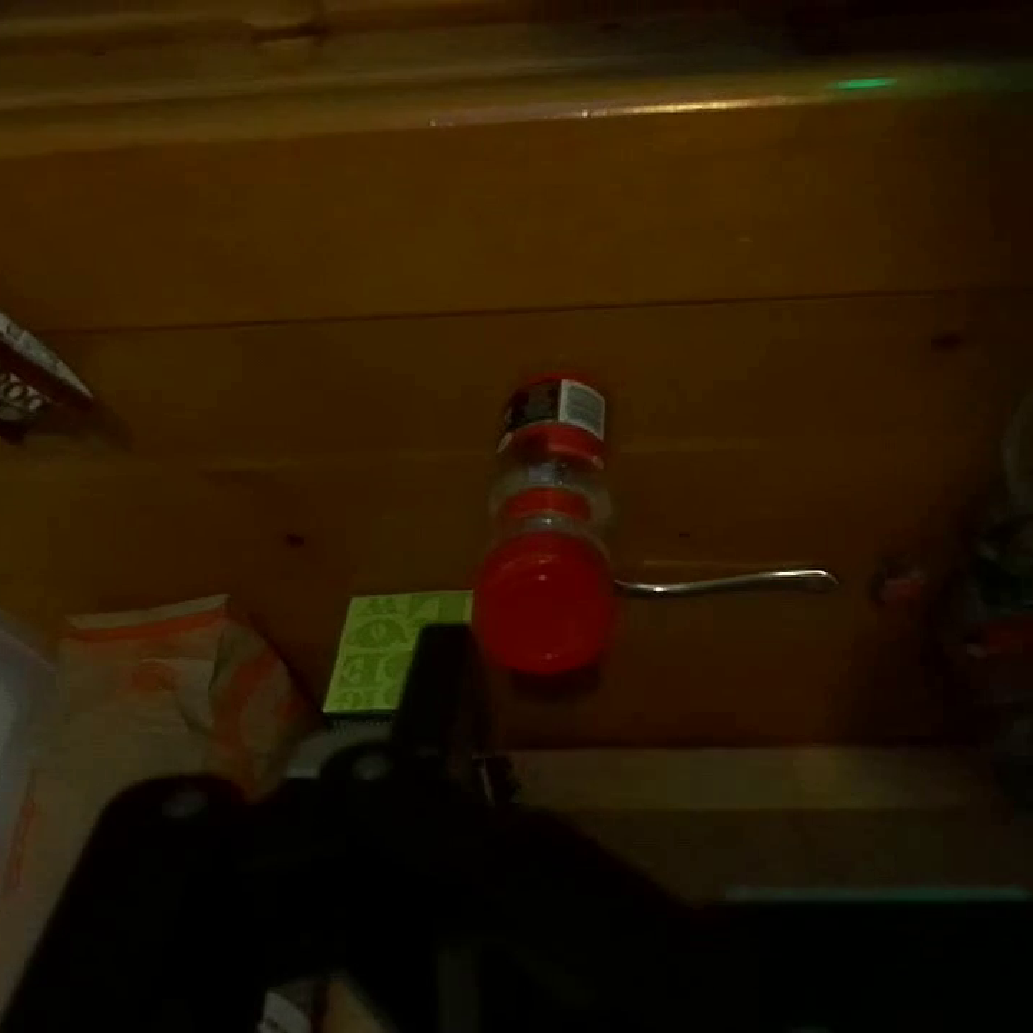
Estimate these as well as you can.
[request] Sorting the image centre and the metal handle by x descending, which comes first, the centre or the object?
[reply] the object
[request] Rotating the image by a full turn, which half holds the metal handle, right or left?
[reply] right
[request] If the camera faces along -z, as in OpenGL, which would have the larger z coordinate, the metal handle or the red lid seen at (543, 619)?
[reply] the red lid
